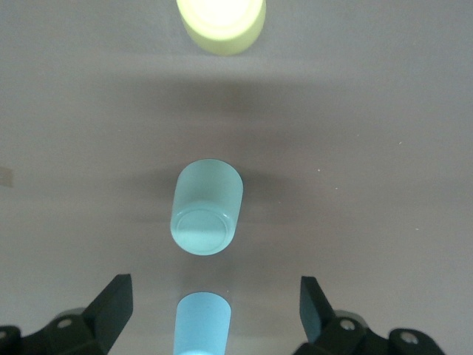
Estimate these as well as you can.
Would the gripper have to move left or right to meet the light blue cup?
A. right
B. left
B. left
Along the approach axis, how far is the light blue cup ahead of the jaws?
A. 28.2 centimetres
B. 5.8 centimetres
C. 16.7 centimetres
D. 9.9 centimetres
C. 16.7 centimetres
